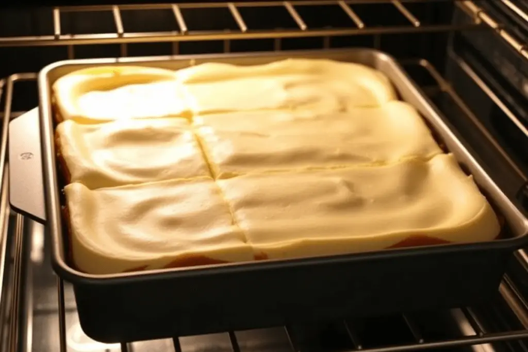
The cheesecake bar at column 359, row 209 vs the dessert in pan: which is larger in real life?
The dessert in pan.
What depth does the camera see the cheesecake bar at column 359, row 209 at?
78.8 cm.
